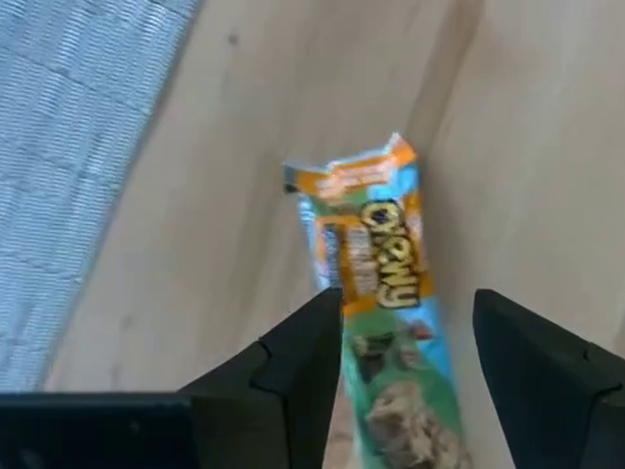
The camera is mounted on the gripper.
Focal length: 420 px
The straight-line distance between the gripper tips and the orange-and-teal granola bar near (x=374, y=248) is 0.022 m.
